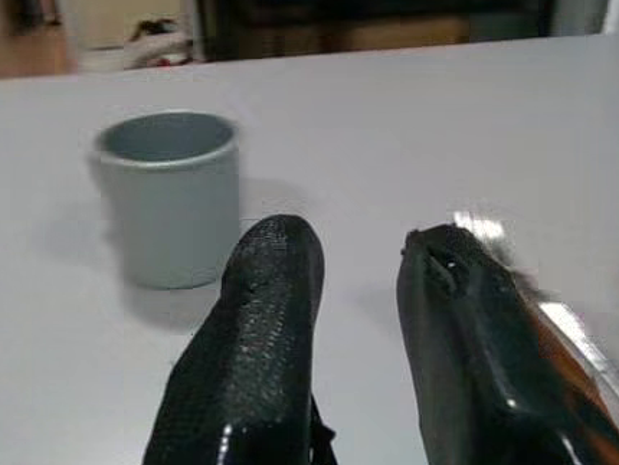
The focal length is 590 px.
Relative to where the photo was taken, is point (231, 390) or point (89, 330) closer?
point (231, 390)

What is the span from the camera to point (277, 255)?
0.264 ft

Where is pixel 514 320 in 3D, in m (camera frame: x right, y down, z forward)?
(0.024, 0.010, 0.069)

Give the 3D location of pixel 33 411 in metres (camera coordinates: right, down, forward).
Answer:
(-0.125, 0.081, 0.270)

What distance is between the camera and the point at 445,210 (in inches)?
16.45

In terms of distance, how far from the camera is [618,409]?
0.870 ft

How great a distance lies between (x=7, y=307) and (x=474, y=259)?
0.317m

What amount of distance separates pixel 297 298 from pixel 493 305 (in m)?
0.024

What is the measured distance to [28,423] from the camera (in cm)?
26.4

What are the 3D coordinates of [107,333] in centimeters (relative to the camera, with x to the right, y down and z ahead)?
(-10.7, 5.3, 31.3)

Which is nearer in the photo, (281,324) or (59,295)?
(281,324)

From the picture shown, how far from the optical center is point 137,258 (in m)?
0.333

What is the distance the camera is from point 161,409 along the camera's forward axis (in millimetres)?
64

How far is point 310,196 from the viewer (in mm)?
437

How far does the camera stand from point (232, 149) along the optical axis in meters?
0.324

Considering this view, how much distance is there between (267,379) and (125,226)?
27.7cm

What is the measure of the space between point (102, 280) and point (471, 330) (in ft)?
1.037

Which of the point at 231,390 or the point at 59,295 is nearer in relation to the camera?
the point at 231,390

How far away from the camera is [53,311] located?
1.074ft

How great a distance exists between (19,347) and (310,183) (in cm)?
23.4
